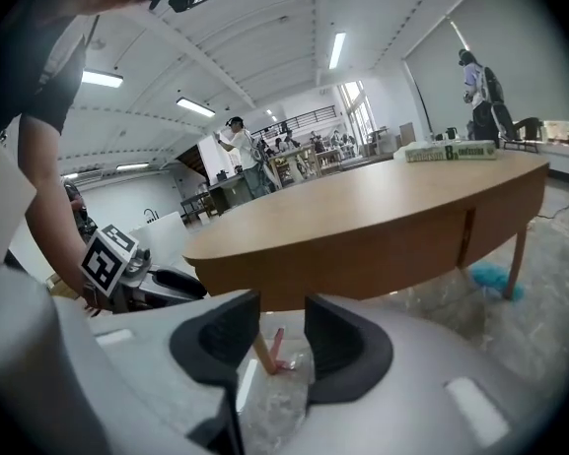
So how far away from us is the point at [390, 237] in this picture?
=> about 11.8 centimeters
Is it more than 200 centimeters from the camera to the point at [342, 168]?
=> yes
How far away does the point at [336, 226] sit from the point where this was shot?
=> about 13.8 centimeters
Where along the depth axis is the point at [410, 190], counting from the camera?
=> about 15.5 centimeters
